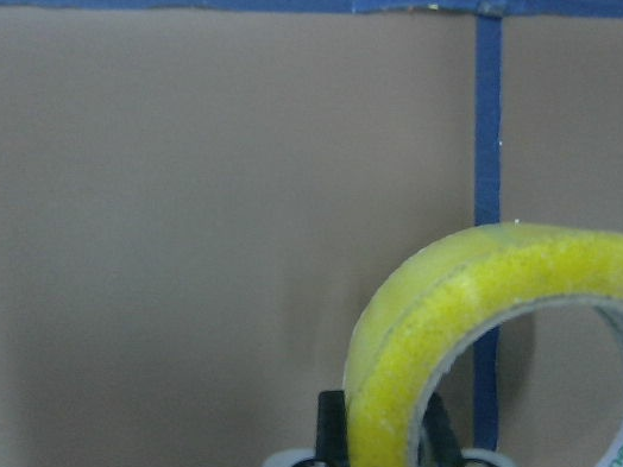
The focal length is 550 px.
The surface at <348, 399> is how far from the camera? Reply in plain English.

Looking through the camera, the surface at <348, 399> is about 13.6 cm away.

What's the depth of the surface at <396, 62> in this frame? Reply in plain English.

The estimated depth of the surface at <396, 62> from the camera is 20.1 cm.

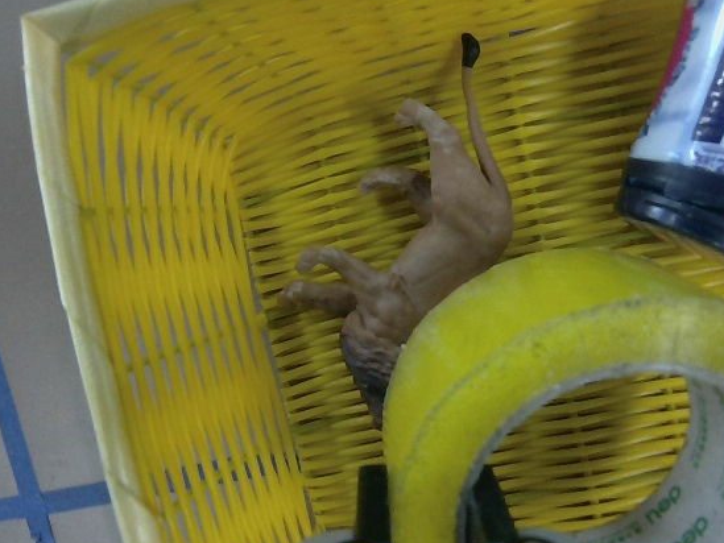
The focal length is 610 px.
The surface at <131, 79> is how far from the camera? Reply in plain English.

Looking through the camera, the surface at <131, 79> is about 19.2 cm away.

What's the depth of the surface at <315, 19> in this frame? Reply in plain English.

The estimated depth of the surface at <315, 19> from the camera is 18.7 cm.

